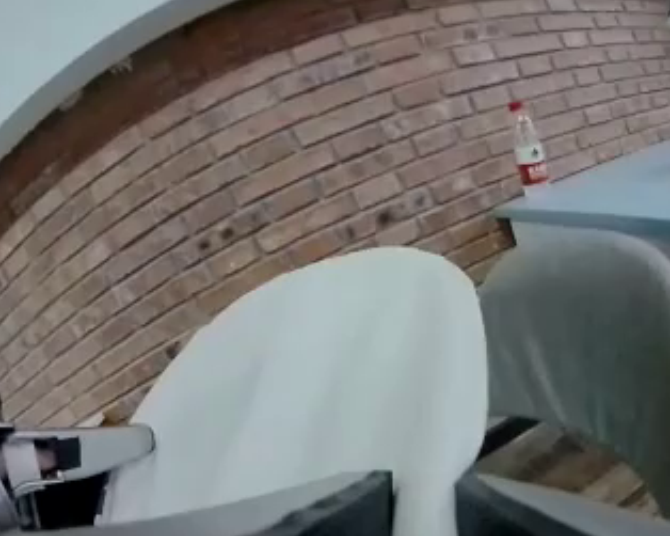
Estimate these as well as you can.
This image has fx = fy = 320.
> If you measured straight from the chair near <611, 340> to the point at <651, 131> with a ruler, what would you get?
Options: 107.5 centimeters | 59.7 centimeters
107.5 centimeters
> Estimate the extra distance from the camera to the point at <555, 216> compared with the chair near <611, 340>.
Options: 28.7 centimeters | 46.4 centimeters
28.7 centimeters
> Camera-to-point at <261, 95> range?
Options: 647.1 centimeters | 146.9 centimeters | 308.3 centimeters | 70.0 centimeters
70.0 centimeters
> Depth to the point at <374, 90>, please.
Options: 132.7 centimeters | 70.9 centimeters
70.9 centimeters
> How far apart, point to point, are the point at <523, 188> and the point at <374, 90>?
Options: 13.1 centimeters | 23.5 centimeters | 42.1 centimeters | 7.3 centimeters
42.1 centimeters
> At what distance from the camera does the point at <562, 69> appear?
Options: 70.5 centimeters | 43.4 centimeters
70.5 centimeters
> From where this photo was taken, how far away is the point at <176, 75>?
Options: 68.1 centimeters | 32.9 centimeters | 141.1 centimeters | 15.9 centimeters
68.1 centimeters
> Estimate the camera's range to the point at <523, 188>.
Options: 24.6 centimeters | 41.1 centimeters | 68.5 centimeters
68.5 centimeters
